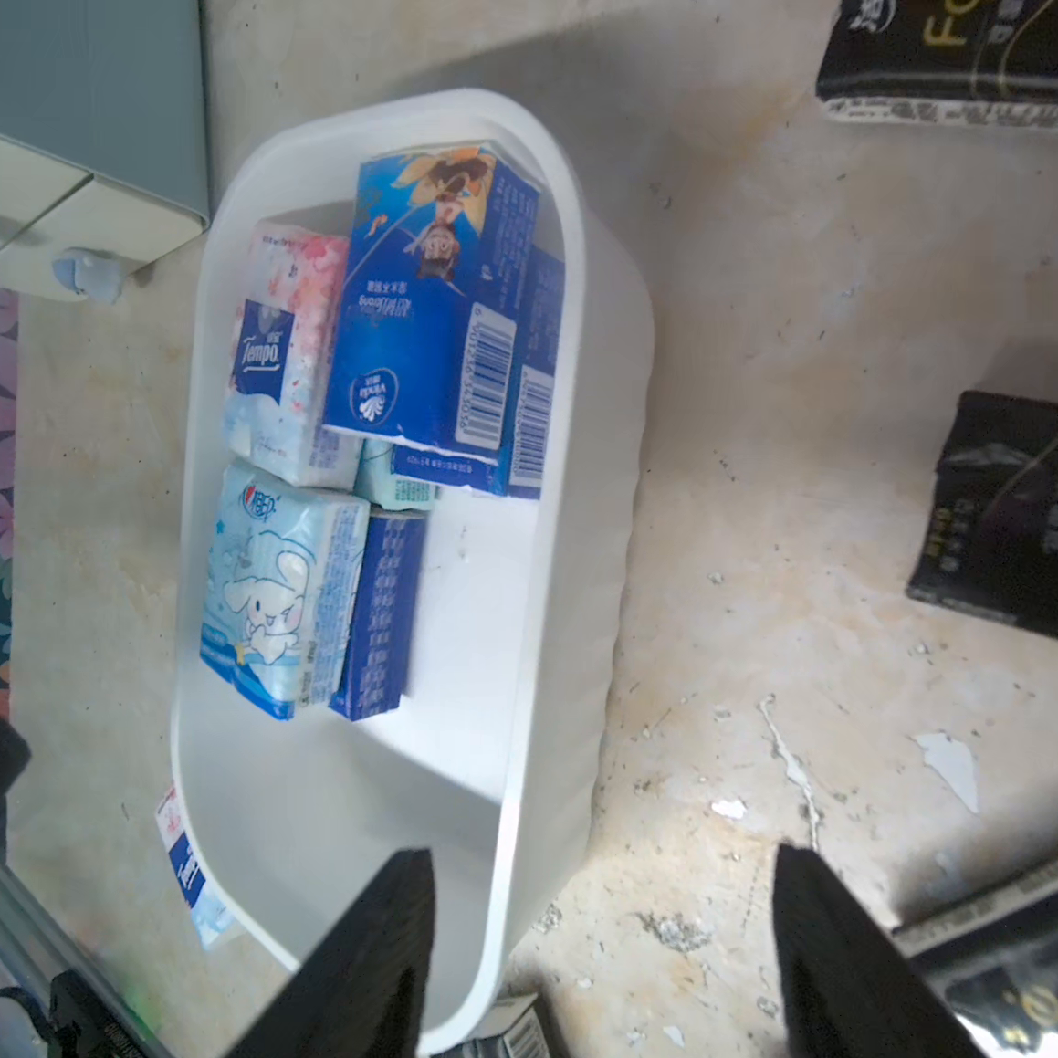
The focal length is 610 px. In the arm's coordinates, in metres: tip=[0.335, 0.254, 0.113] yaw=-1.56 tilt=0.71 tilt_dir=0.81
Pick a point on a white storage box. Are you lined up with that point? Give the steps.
White storage box: at (462, 773)
Going straight down, the gripper lands at: (759, 729)
Gap right in the image ~ -0.112 m
Gap up in the image ~ -0.033 m
Image right, in the arm's axes = (cos(yaw), sin(yaw)) = (cos(-1.56), sin(-1.56)) = (0.011, -1.000)
Image up, in the arm's axes = (-sin(yaw), cos(yaw)) = (1.000, 0.011)
Move = gap right * image right + gap up * image up = -0.112 * (0.011, -1.000) + (-0.033) * (1.000, 0.011) = (-0.034, 0.112) m
Goal = tip + move = (0.335, 0.254) + (-0.034, 0.112) = (0.301, 0.366) m
Distance to move = sqrt((-0.034)**2 + 0.112**2) = 0.117 m
Lined up (within 0.02 m)? 0.117 >= 0.02, so no
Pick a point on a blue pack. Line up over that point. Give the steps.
Blue pack: at (444, 207)
Going straight down, the gripper lands at: (759, 729)
Gap right in the image ~ -0.063 m
Gap up in the image ~ 0.130 m
Image right, in the arm's axes = (cos(yaw), sin(yaw)) = (cos(-1.56), sin(-1.56)) = (0.011, -1.000)
Image up, in the arm's axes = (-sin(yaw), cos(yaw)) = (1.000, 0.011)
Move = gap right * image right + gap up * image up = -0.063 * (0.011, -1.000) + 0.130 * (1.000, 0.011) = (0.129, 0.064) m
Goal = tip + move = (0.335, 0.254) + (0.129, 0.064) = (0.464, 0.318) m
Distance to move = sqrt(0.129**2 + 0.064**2) = 0.144 m
Lined up to begin with (within 0.02 m)? 0.144 >= 0.02, so no
